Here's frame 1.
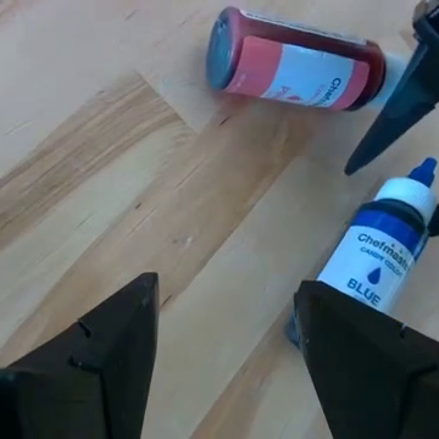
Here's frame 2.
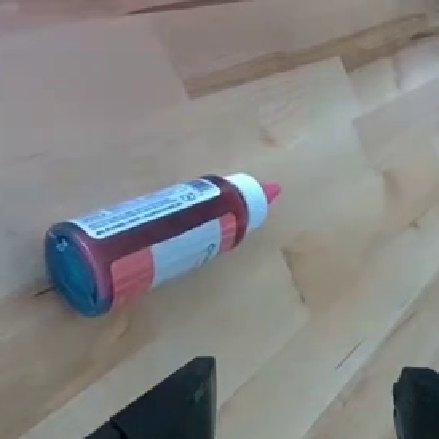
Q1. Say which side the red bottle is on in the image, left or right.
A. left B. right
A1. A.

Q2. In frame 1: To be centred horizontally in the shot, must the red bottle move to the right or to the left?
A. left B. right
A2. A.

